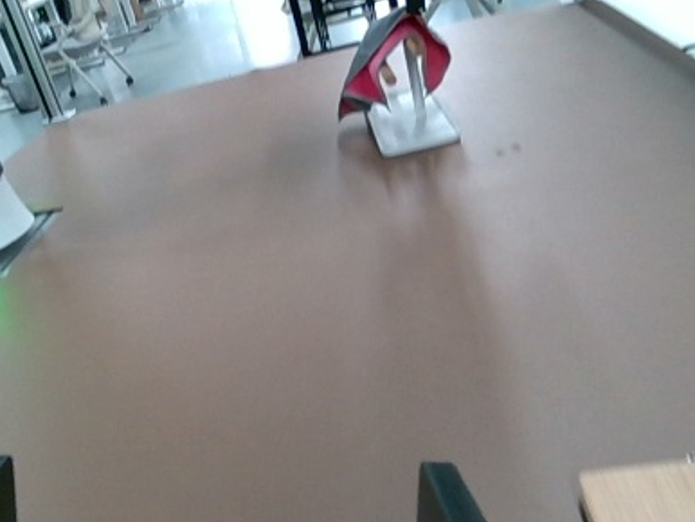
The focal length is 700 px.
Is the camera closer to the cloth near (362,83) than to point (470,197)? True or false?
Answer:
False
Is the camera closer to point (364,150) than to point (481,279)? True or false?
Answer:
False
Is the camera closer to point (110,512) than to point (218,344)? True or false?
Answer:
True
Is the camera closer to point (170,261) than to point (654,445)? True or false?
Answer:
False
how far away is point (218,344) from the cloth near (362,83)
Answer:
44.3 centimetres
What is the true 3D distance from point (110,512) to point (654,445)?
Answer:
36.0 centimetres
